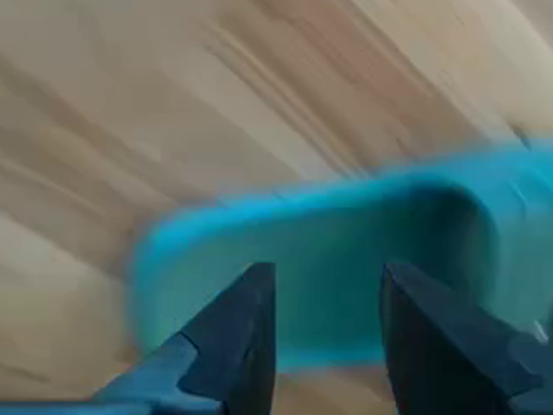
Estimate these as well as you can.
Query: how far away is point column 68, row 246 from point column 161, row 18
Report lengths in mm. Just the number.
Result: 103
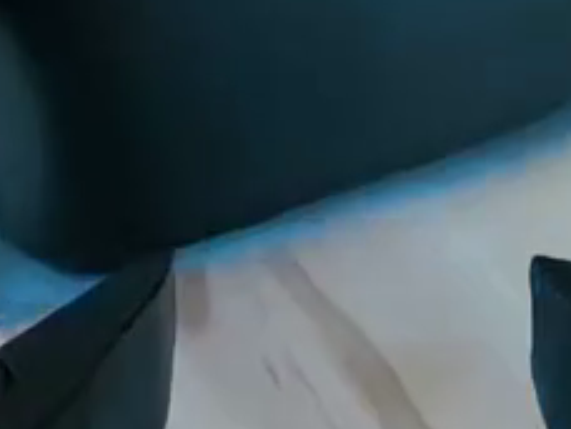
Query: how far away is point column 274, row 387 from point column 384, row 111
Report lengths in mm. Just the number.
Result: 77
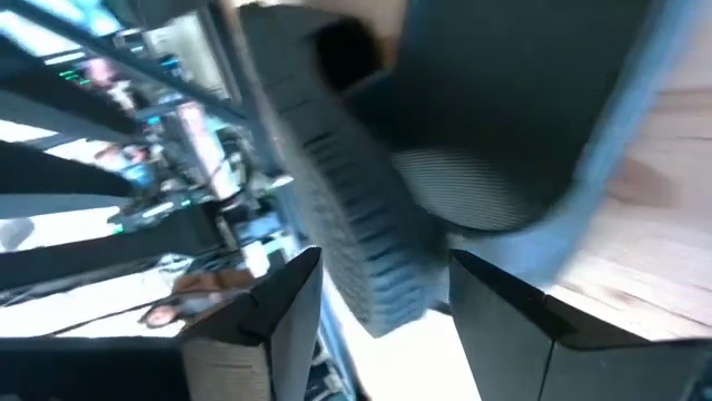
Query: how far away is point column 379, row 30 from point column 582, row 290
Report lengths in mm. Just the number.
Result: 157
